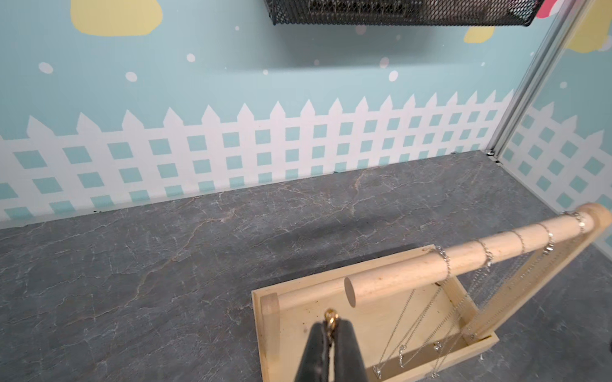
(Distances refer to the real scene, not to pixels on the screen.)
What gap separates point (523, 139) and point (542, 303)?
1.506ft

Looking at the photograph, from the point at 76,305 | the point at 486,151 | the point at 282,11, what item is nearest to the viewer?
the point at 282,11

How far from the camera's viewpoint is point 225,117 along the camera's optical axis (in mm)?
514

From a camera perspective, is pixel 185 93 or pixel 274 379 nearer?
pixel 274 379

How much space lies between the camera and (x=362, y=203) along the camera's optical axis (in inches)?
22.49

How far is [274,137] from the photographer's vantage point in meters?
0.567

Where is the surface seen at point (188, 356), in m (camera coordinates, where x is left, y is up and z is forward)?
(0.144, -0.193, 0.365)

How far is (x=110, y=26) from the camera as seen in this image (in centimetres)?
39.5

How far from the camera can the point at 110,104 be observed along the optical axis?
454 millimetres

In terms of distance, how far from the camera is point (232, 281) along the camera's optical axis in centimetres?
43.8

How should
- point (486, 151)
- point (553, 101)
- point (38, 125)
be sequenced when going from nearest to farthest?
point (38, 125) → point (553, 101) → point (486, 151)

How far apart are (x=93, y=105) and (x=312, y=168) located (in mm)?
398

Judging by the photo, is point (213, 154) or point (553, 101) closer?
point (213, 154)

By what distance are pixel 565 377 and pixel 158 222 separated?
0.654 m

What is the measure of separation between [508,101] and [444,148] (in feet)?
0.655

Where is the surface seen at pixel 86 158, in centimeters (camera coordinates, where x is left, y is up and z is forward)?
(36.4, 5.1, 49.4)

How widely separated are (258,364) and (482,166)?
2.211 feet

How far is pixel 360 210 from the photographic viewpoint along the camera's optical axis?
556 millimetres

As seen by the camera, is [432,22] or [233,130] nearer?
[432,22]

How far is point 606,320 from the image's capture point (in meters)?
0.415

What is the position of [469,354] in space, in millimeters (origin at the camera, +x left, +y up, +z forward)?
(-213, -199, 351)

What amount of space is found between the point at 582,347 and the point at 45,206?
0.897 metres

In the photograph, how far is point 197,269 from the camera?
45.0cm
